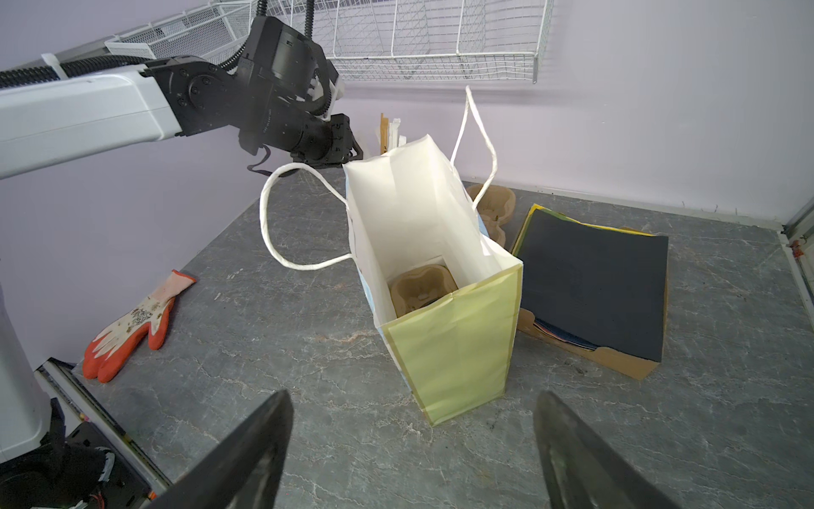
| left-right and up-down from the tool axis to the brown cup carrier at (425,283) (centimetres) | 3 to the right, then 19 down |
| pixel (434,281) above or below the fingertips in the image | above |
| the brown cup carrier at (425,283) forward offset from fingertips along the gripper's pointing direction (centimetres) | 35 |
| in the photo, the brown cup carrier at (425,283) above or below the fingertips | above |
